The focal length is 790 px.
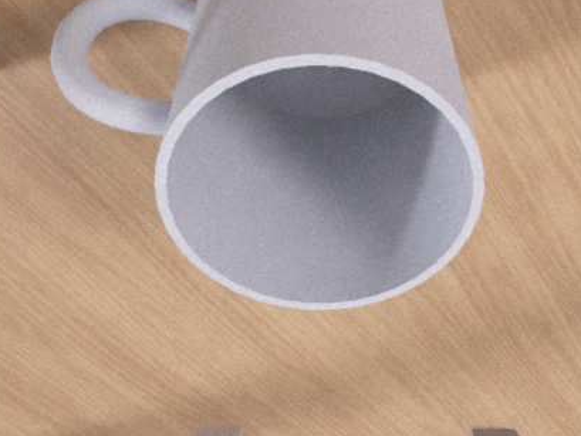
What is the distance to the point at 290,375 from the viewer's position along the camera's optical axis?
0.44 metres

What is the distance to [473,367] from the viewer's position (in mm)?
435

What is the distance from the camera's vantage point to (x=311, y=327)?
41.5cm

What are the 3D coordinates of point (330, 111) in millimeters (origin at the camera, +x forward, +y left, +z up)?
(322, -17, 43)

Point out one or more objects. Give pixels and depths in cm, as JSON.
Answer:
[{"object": "mug", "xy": [304, 139], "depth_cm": 31.1}]

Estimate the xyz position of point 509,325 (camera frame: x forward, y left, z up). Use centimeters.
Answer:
(41.1, -11.8, -5.8)

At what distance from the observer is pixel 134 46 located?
0.31 m

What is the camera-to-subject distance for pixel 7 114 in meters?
0.33

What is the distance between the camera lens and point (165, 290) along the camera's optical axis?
0.40 m

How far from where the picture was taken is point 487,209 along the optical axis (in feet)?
1.18

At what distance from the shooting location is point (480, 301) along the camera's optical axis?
15.72 inches
